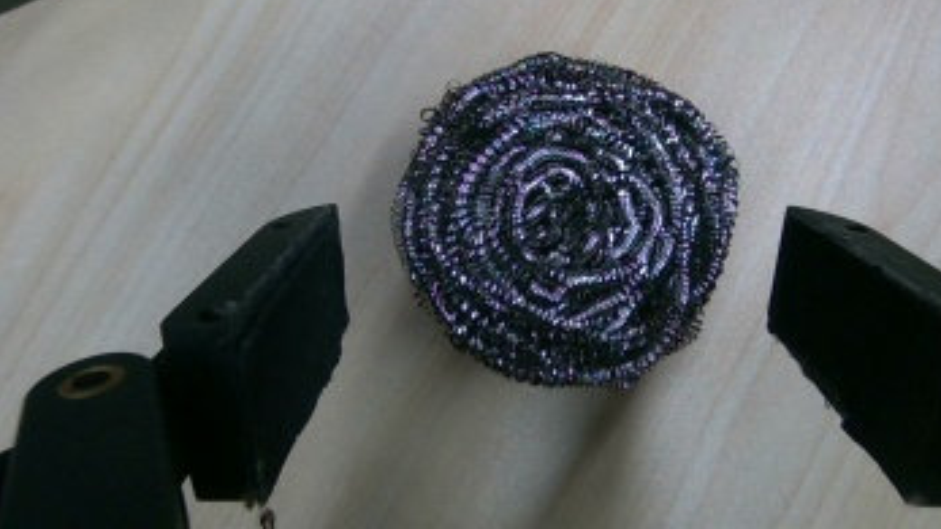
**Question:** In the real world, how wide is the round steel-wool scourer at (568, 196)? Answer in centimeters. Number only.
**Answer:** 5.3

